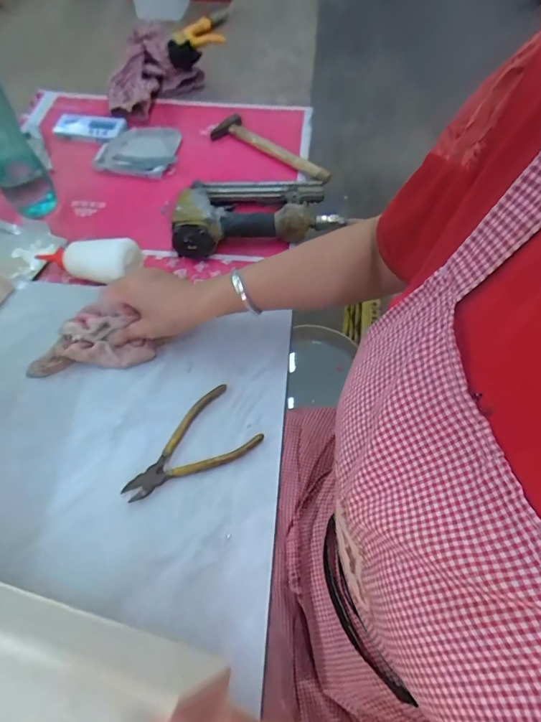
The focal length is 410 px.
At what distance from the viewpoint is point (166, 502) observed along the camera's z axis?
1.417 ft

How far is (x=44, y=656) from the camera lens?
31.9 centimetres

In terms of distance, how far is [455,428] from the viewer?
21.2cm

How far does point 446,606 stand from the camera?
19.2 centimetres

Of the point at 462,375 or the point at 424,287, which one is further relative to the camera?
the point at 424,287

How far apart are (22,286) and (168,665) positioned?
50.4cm

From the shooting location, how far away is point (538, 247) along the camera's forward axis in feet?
0.652

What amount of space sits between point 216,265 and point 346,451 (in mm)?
415

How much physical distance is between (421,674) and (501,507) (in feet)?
0.308

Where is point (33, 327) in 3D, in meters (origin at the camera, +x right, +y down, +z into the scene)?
(-0.318, -0.045, 0.553)

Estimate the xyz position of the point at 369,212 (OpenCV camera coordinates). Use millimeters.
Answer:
(448, -669, 1863)

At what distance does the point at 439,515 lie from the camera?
8.22 inches

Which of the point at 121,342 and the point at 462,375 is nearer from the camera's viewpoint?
the point at 462,375

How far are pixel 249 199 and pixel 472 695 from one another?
63.5 centimetres

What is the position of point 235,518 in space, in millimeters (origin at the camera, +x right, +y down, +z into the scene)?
(-36, 164, 429)

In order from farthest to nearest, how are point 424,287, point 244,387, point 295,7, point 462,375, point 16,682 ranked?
point 295,7 → point 244,387 → point 16,682 → point 424,287 → point 462,375

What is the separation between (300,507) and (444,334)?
0.361 m

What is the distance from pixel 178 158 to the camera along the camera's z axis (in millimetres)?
733

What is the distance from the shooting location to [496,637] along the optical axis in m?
0.172

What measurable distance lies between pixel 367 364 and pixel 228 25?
3.639 feet

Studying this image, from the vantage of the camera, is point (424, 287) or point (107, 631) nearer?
point (424, 287)

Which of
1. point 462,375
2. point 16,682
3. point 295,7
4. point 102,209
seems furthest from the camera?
point 295,7

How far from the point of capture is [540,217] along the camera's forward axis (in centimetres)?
19.9
